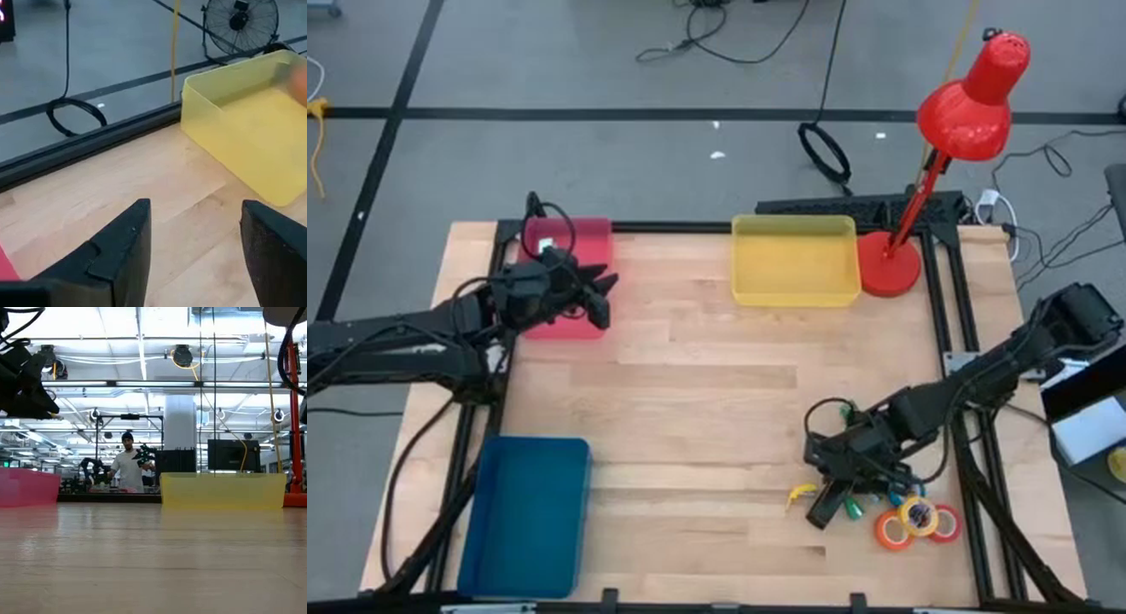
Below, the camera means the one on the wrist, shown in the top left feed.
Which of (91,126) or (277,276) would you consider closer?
(277,276)

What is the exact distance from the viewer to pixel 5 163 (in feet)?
1.047

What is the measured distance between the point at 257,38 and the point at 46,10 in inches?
65.89

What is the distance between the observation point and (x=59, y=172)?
0.346 m

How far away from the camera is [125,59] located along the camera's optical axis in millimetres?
2294

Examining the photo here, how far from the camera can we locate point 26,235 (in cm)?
28.7

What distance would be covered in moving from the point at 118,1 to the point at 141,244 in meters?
3.367

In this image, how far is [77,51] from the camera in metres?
2.263

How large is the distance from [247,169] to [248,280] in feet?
0.410

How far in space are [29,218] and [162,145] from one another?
0.576ft

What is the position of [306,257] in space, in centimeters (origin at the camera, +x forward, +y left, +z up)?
(6.5, -3.1, -2.1)

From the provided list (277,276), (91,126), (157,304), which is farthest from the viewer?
(91,126)

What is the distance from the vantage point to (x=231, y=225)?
333mm

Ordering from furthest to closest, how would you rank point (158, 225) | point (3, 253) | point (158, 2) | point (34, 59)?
point (158, 2), point (34, 59), point (158, 225), point (3, 253)

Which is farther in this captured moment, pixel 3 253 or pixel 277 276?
pixel 3 253

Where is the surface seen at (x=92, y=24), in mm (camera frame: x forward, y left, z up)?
(2635, 481, 1028)

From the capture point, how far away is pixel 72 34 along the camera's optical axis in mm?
2449

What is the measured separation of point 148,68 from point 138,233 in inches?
88.98

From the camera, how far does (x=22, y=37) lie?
2279mm

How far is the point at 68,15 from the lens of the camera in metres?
2.685

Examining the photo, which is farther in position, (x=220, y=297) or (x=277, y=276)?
(x=220, y=297)

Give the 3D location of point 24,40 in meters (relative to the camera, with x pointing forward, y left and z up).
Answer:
(2.258, 0.875, 0.766)

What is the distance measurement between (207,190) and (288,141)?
0.170m
